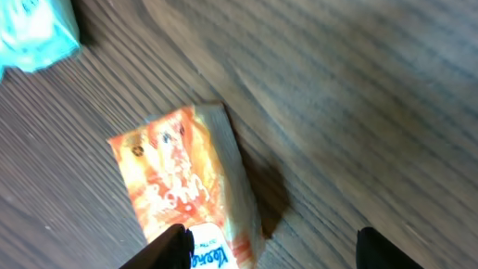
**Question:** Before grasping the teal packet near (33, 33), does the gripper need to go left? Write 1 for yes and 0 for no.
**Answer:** 1

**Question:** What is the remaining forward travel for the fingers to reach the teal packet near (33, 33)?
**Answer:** 2.9in.

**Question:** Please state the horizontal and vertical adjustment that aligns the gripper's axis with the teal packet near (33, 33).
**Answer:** Left 4.6in, up 2.1in.

